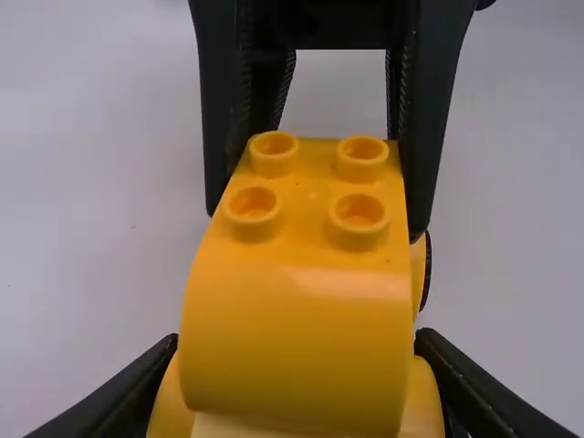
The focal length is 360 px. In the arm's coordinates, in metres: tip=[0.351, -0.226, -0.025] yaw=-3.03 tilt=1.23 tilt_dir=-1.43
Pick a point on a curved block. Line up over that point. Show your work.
Curved block: at (297, 343)
Where the gripper would land: (301, 351)
Offset right in the image ≈ 0.003 m
Offset up in the image ≈ -0.017 m (as if seen from straight overhead; perspective puts the point's pixel above the landing spot)
Image right, in the arm's axes = (cos(yaw), sin(yaw)) = (cos(-3.03), sin(-3.03)) = (-0.994, -0.111)
Image up, in the arm's axes = (-sin(yaw), cos(yaw)) = (0.111, -0.994)
Move = offset right × image right + offset up × image up = 0.003 × (-0.994, -0.111) + (-0.017) × (0.111, -0.994) = (-0.005, 0.017) m
Goal = tip + move = (0.351, -0.226) + (-0.005, 0.017) = (0.346, -0.209) m
Length of the move = √((-0.005)² + 0.017²) = 0.018 m
Already lined up (within 0.02 m)? 0.018 < 0.02, so yes
